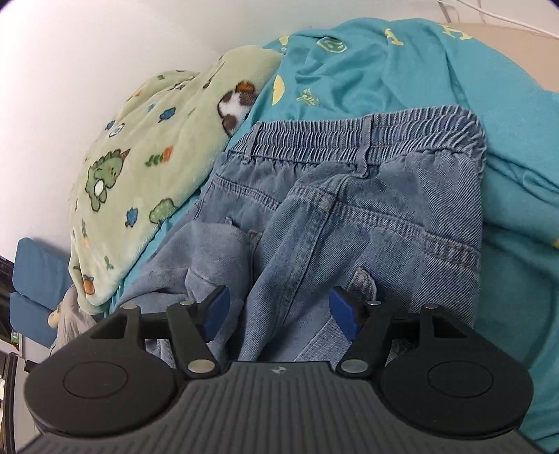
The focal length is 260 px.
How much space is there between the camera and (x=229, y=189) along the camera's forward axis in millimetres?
314

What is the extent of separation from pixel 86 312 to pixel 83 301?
0.036 m

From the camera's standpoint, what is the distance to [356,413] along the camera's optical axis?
4.0 cm

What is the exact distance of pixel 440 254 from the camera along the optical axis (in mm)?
97

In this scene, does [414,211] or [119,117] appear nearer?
[414,211]

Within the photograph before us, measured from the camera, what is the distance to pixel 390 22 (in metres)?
0.259

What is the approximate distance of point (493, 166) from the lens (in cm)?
12.3

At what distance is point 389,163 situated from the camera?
0.155 meters

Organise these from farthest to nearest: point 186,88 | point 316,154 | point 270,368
point 186,88 → point 316,154 → point 270,368

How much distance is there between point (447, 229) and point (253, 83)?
43.5 centimetres

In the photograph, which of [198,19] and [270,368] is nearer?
[270,368]

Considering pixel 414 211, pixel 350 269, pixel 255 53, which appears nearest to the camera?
pixel 414 211

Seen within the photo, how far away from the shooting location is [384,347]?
0.066 meters

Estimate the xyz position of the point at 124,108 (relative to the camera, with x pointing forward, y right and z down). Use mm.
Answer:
(783, -588, -453)

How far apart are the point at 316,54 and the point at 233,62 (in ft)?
0.694

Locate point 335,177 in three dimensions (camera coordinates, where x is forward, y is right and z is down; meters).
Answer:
(0.188, 0.041, -0.037)

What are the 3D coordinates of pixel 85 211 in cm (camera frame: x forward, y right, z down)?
(57.4, -53.9, -4.6)

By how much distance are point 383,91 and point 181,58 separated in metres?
1.043

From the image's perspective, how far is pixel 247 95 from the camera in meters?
0.426

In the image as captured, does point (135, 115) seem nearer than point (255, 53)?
No

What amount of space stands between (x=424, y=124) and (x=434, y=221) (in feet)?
0.246

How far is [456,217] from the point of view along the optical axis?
0.094 meters

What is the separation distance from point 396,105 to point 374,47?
114 mm
